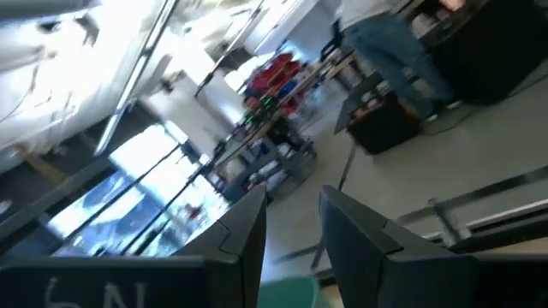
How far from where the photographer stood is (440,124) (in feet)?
7.353

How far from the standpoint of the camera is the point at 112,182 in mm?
4426

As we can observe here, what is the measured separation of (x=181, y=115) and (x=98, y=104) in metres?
1.266

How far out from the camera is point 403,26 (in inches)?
78.20

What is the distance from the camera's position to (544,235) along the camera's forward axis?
0.252m

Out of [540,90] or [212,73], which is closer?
[540,90]

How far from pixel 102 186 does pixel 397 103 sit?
4.322 meters

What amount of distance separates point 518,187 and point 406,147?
1027mm

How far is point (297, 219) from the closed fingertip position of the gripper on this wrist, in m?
2.691

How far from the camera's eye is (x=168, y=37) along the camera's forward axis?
438.7cm

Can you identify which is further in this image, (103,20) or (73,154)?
(73,154)

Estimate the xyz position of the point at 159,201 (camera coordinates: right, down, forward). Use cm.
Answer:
(-189.4, 83.2, 468.8)

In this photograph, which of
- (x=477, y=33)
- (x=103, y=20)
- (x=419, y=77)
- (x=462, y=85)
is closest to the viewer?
(x=477, y=33)

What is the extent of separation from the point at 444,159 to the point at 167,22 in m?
3.649

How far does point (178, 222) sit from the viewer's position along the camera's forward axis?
15.512 ft

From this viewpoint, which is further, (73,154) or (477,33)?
(73,154)

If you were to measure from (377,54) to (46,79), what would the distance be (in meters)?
3.631

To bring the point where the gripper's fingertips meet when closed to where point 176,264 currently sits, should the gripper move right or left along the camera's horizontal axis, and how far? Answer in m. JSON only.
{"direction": "left", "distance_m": 0.022}

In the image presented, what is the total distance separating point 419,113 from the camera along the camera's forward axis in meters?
2.465

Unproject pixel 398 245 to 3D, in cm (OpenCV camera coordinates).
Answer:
(2.9, 2.1, 6.4)

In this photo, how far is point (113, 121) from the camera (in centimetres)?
455.8

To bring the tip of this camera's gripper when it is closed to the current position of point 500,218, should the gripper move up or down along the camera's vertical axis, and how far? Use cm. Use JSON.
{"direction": "down", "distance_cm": 4.9}

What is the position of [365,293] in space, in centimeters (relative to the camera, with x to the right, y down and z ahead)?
(2.4, 3.6, 7.0)

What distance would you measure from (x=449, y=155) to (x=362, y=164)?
2.822ft

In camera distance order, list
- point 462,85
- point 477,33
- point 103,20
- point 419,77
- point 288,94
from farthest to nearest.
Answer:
point 288,94 → point 103,20 → point 419,77 → point 462,85 → point 477,33

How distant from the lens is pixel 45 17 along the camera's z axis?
2.301 m

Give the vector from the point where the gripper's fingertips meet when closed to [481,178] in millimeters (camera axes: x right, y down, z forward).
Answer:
(1146, 127, 1416)
